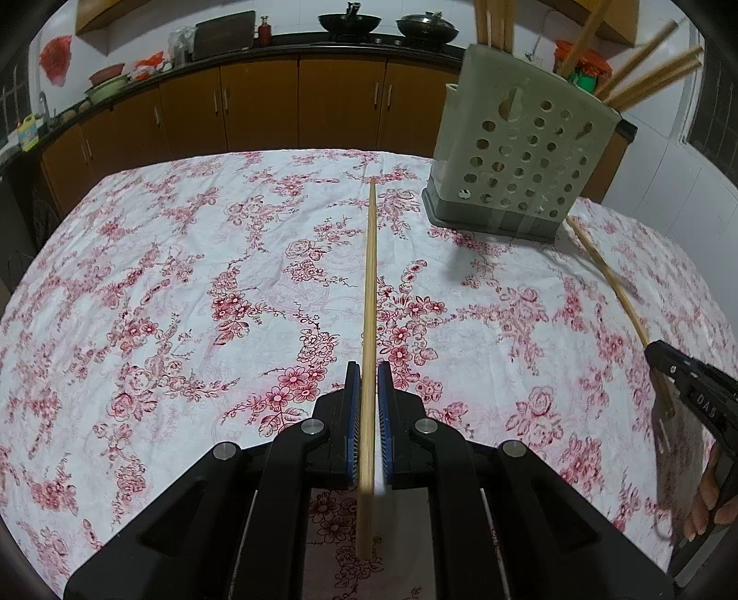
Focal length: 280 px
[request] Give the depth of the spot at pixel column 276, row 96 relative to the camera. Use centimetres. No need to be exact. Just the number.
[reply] 100
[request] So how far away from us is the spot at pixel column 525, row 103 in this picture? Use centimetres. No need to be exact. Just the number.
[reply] 13
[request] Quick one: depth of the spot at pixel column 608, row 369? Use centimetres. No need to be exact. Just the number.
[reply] 14
